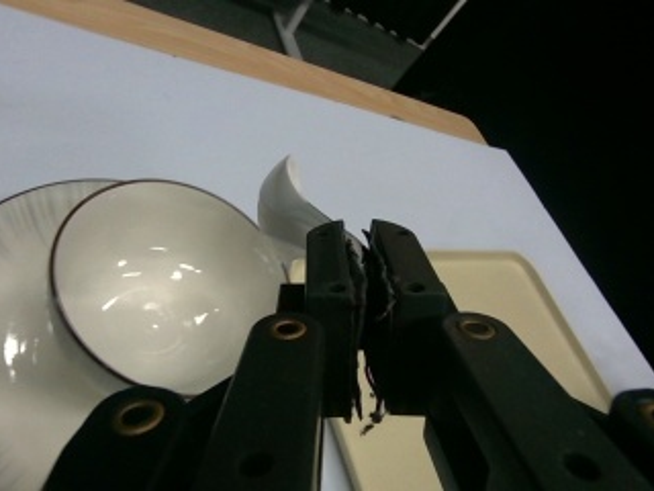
Does the photo show a white ceramic spoon?
Yes.
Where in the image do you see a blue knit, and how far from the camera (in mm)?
I can't find the blue knit in this picture.
